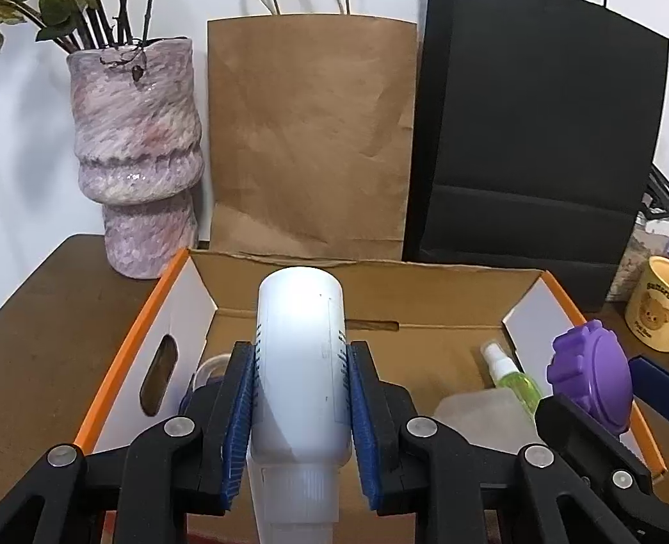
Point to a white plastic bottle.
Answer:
[299, 375]

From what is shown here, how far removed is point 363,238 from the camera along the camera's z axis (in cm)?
38.5

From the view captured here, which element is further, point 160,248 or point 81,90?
point 160,248

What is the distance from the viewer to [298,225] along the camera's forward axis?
38.5cm

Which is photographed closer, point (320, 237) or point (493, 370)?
point (493, 370)

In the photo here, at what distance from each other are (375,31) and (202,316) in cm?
29.0

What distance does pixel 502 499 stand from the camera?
0.219ft

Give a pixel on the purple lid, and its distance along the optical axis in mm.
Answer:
(591, 379), 115 mm

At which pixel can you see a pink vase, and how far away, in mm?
(139, 164), 302 mm

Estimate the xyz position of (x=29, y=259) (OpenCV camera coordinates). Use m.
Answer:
(-0.485, -0.013, 0.493)

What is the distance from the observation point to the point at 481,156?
31.1cm

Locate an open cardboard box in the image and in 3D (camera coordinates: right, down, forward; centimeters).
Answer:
(367, 302), at (2.8, 2.6, 34.2)

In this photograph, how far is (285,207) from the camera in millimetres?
381

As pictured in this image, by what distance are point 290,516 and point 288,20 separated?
14.13 inches

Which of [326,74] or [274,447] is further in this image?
[326,74]

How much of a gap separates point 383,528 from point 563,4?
0.416 metres

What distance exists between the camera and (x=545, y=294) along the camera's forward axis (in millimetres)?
316

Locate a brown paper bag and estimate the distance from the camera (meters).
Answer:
(312, 132), 0.344 meters

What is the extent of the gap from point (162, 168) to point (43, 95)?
25.2 centimetres

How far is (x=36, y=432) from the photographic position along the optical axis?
8.21 inches

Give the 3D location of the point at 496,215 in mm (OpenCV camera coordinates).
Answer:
(150, -50, 339)

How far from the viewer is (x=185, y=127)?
1.060 ft

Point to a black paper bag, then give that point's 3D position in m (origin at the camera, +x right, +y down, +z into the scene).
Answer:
(540,119), at (0.183, -0.129, 0.293)
